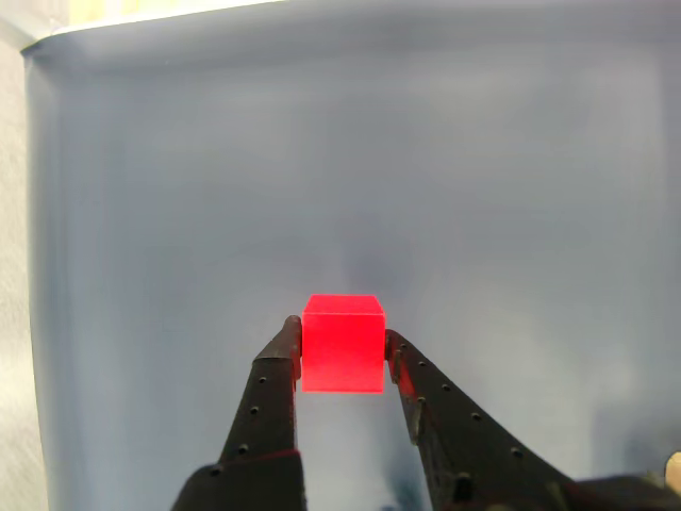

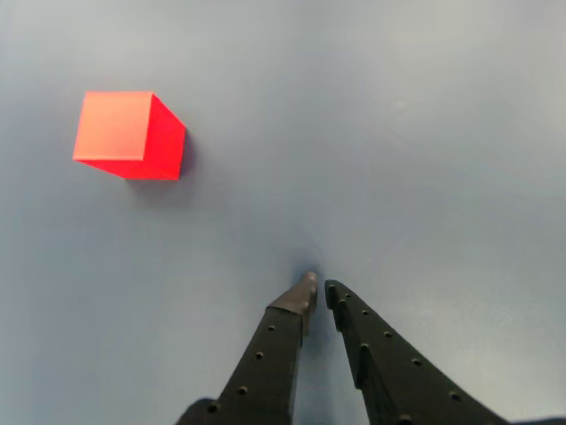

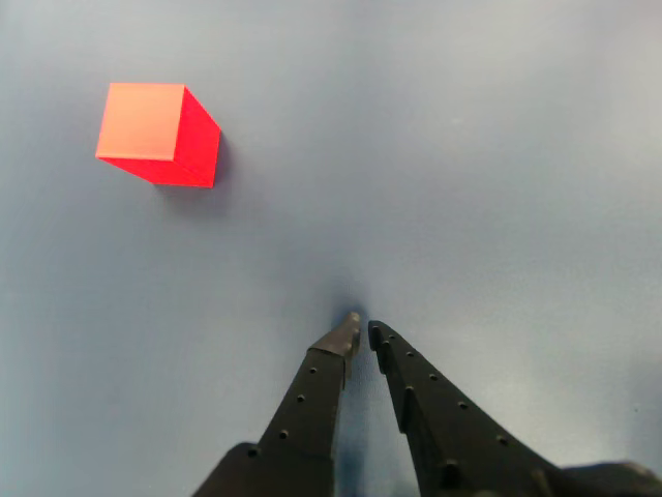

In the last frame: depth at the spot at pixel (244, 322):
5 inches.
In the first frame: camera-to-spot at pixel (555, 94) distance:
7 inches.
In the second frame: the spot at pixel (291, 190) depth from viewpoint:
6 inches.
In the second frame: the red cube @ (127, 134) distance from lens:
5 inches.
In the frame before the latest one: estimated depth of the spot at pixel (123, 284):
5 inches.
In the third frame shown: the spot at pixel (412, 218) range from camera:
6 inches.
